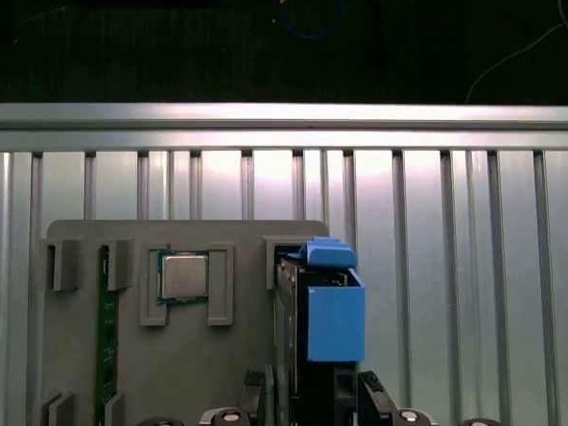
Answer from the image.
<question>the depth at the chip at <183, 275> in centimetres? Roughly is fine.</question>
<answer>Its depth is about 27 centimetres.</answer>
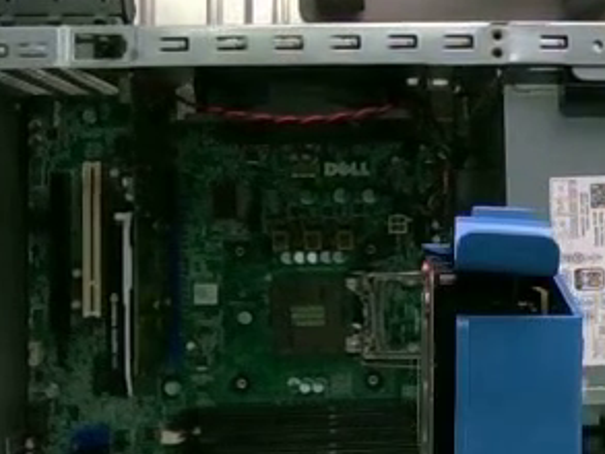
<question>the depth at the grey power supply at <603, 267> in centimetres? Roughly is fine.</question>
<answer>Its depth is about 32 centimetres.</answer>
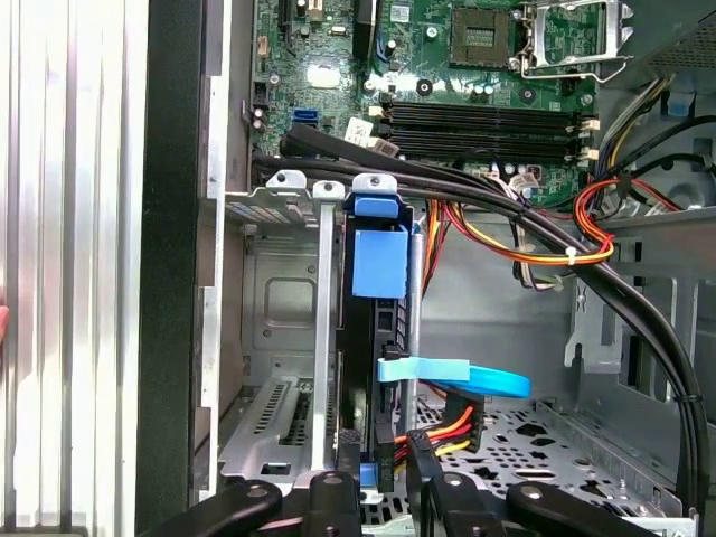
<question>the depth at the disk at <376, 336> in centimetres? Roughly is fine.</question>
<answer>Its depth is about 18 centimetres.</answer>
